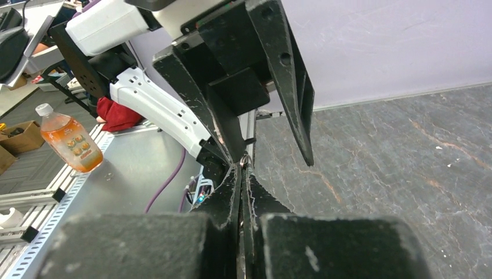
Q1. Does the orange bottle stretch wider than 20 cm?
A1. no

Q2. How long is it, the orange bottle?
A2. 19.9 cm

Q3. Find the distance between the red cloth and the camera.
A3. 81.3 cm

